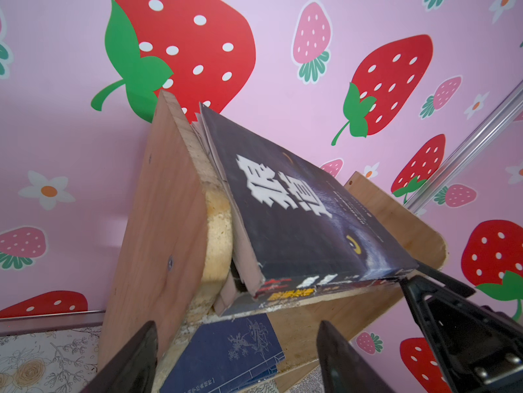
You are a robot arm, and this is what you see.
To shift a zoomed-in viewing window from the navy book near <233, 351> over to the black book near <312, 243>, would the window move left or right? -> right
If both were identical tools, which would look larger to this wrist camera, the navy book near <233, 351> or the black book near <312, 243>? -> the black book
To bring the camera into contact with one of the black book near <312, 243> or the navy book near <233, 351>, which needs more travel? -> the navy book
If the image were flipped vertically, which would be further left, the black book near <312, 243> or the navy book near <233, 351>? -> the navy book
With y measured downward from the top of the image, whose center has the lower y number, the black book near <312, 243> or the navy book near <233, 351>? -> the black book
